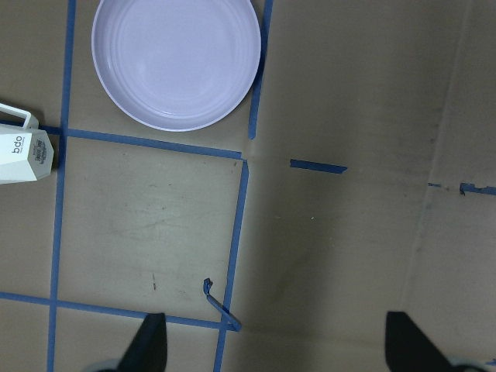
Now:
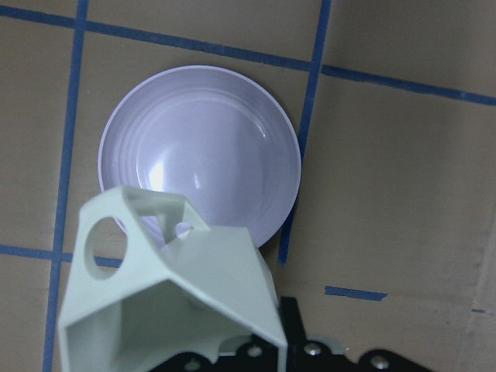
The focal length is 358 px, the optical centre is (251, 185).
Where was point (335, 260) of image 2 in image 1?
[299, 135]
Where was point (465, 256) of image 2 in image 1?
[419, 132]
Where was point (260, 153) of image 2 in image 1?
[228, 36]
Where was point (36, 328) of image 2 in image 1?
[48, 194]
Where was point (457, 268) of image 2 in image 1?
[412, 143]
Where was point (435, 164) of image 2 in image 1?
[387, 45]
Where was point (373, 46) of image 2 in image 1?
out of view
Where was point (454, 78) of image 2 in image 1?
out of view
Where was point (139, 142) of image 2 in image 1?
[126, 29]
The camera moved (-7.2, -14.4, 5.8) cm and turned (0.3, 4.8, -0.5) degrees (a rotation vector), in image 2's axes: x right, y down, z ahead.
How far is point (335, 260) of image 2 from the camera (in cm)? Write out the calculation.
Same point in image 1: (299, 135)
Lens distortion: small
With the camera's turn undone = (299, 135) rotated by (-0.3, -4.8, 0.5) degrees = (269, 138)
Parallax in y = 138 − 260 = -122 px
Pixels from centre = 138 − 185 = -47 px
Depth = (focal length × move down − pixels from centre × move ahead) / parallax = (358 × (-14.4) − (-47) × 5.8) / (-122) = (-5155.2 − (-272.6)) / (-122) = -4882.6 / (-122) = 40.0 cm
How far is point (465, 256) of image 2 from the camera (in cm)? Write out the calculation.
Same point in image 1: (419, 132)
Lens distortion: small
With the camera's turn undone = (419, 132) rotated by (-0.3, -4.8, 0.5) degrees = (384, 137)
Parallax in y = 137 − 256 = -119 px
Pixels from centre = 137 − 185 = -48 px
Depth = (focal length × move down − pixels from centre × move ahead) / parallax = (358 × (-14.4) − (-48) × 5.8) / (-119) = (-5155.2 − (-278.4)) / (-119) = -4876.8 / (-119) = 41.0 cm
